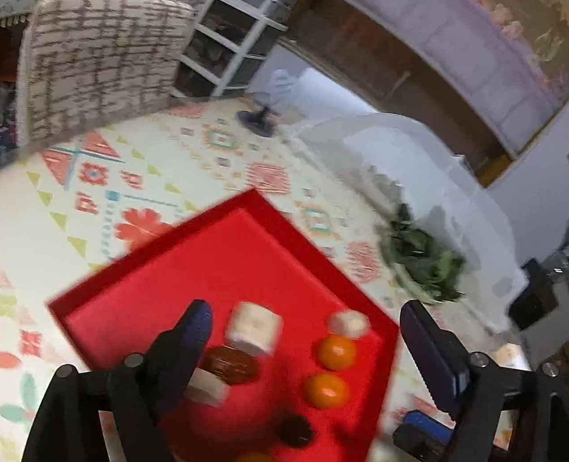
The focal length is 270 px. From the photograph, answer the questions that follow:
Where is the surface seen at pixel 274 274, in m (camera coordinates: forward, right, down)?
(0.275, -0.011, 0.044)

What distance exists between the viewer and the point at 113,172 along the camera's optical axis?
23.6 cm

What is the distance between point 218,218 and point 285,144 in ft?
0.906

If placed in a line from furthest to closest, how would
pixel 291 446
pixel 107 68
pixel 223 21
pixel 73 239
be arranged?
pixel 223 21
pixel 107 68
pixel 73 239
pixel 291 446

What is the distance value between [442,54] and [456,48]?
0.292 feet

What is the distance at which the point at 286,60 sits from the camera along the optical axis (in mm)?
1355

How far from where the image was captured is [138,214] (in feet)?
0.748

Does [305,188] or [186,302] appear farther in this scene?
[305,188]

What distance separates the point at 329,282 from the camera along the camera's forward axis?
0.295m

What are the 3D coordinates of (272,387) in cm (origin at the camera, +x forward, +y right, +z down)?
(19.1, -1.2, 12.4)

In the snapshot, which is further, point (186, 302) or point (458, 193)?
point (458, 193)

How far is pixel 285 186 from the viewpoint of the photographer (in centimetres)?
40.3

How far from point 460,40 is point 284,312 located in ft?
5.025

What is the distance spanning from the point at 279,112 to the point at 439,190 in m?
0.417

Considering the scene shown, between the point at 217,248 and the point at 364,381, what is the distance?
0.199 m

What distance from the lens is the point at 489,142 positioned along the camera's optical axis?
1.218 m

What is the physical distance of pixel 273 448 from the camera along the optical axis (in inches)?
6.10

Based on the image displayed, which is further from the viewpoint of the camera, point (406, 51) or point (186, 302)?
point (406, 51)

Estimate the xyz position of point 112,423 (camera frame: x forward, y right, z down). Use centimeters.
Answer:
(11.1, -10.8, 11.6)

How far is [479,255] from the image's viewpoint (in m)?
0.532

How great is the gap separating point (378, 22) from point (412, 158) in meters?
1.043

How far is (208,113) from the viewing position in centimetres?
41.4

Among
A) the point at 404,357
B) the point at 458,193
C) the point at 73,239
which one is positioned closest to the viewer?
the point at 73,239
